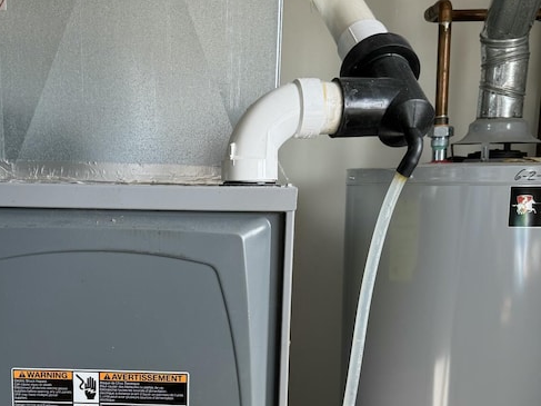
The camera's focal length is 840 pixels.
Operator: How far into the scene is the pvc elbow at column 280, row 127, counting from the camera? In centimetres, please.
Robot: Looks like 95.3cm.
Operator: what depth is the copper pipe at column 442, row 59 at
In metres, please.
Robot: Maybe 1.225m.
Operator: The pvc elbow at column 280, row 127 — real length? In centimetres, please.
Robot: Around 16.3cm, longest side.
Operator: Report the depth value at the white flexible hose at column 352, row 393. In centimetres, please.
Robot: Close to 104.6cm.
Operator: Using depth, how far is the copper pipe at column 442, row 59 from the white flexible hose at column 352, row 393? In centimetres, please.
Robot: roughly 52.5cm
